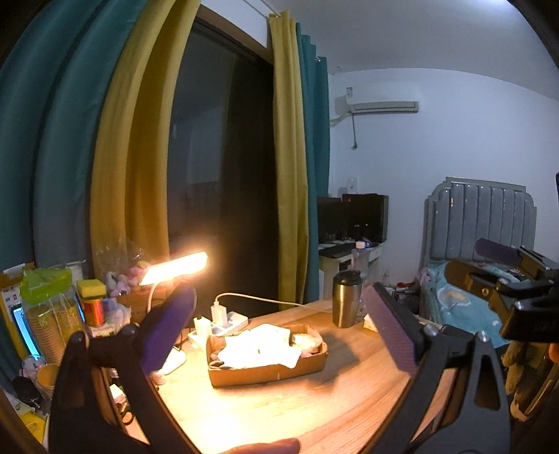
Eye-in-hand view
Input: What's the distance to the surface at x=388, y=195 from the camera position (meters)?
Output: around 2.009 m
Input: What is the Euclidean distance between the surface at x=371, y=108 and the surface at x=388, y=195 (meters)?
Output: around 0.986 m
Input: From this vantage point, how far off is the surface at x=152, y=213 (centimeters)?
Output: around 56.3 cm
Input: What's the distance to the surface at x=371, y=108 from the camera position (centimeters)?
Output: around 192.2 cm
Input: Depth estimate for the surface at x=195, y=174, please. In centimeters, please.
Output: around 93.5 cm
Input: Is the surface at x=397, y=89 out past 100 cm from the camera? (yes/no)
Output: yes
